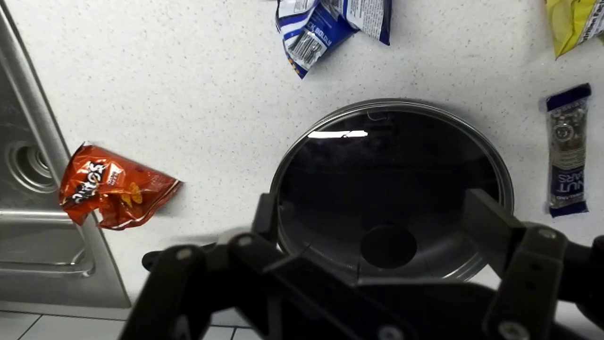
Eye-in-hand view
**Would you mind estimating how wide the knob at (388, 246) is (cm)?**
5.8 cm, roughly.

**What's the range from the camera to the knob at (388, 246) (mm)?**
The depth is 360 mm.

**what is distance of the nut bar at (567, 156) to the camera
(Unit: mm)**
Roughly 390 mm.

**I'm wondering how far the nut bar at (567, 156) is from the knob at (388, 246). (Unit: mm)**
Around 233 mm, point to point.

